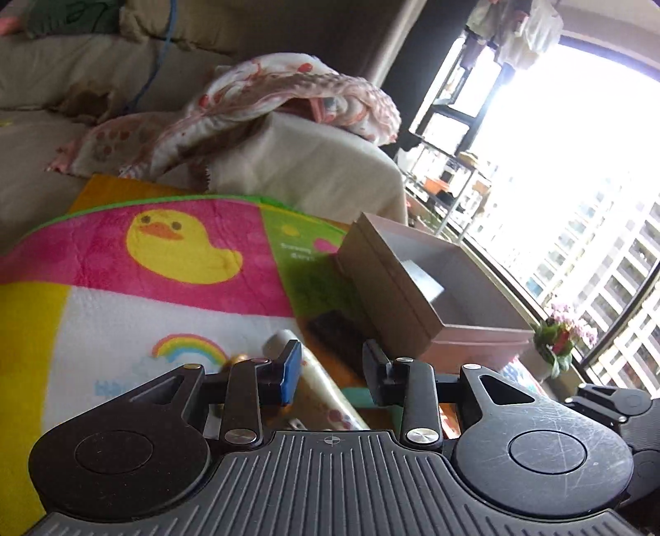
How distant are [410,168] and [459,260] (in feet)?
7.960

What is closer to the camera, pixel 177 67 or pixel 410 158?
pixel 177 67

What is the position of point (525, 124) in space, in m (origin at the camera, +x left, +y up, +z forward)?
(-1.666, 1.264, 2.037)

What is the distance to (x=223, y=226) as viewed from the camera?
0.342 meters

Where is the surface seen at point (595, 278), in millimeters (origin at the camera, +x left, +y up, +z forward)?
(-1883, -48, 1598)

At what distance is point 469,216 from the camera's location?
86.89 inches

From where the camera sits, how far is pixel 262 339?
236mm

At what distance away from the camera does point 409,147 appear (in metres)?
2.518

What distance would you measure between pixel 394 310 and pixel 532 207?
243.0cm

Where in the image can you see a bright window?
(578,186)

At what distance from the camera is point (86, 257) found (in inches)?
7.70

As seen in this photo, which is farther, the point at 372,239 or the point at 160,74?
the point at 160,74

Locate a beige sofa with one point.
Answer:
[62, 136]

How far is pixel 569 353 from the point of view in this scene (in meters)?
1.341

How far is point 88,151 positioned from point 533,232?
2643 millimetres

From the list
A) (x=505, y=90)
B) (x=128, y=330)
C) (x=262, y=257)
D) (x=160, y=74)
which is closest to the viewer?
(x=128, y=330)

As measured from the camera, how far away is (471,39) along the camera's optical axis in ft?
5.003

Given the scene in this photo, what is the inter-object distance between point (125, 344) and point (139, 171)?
33.2cm

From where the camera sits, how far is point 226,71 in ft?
1.312
